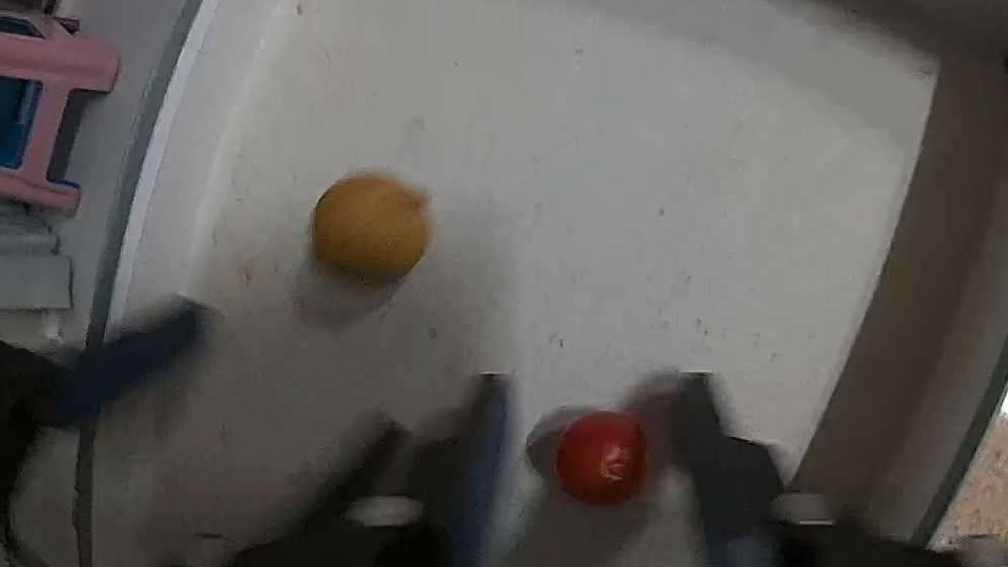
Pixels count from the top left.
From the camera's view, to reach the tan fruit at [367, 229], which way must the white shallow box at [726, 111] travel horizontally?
Left.
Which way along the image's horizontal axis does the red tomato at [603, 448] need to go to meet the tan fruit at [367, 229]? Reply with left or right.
Left.
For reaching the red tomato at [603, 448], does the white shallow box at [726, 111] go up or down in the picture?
Down.
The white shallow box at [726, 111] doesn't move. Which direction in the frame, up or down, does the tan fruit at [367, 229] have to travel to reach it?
Up.
